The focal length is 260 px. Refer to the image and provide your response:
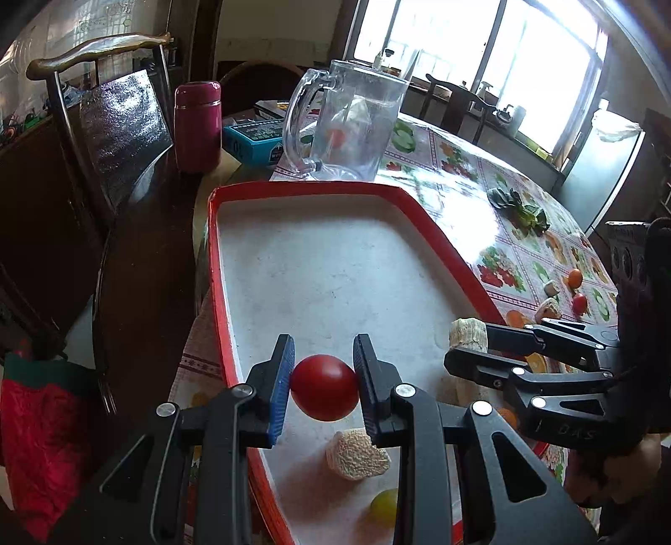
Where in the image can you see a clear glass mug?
[352,125]

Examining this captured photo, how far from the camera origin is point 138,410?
0.129 metres

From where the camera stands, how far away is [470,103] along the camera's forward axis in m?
1.097

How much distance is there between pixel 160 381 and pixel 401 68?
1.788 metres

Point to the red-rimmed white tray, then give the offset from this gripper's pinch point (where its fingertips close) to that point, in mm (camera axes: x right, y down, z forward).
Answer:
(440, 242), offset (116, -67, 104)

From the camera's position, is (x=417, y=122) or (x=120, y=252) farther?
(x=417, y=122)

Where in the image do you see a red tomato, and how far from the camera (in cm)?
(325, 388), 9.8 cm

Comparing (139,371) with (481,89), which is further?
(481,89)

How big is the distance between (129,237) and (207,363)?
192mm

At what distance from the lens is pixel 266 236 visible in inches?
8.52

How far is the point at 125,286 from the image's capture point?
0.190 metres

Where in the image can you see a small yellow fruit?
(386, 505)

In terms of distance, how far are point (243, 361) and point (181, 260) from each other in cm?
13.1

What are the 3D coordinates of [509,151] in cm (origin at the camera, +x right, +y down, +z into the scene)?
(124.7, -82.5, 124.7)

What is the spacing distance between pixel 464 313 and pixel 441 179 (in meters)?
0.268

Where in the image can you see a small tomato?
(580,301)

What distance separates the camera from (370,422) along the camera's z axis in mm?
75

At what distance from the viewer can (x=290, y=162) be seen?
0.754ft

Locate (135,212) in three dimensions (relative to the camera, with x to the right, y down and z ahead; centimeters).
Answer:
(-23.3, -7.8, 25.4)

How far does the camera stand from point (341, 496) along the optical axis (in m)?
0.104

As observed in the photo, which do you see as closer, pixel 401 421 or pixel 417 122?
pixel 401 421

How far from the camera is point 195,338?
0.497 feet

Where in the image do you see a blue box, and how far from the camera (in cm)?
[252, 136], 28.4 cm
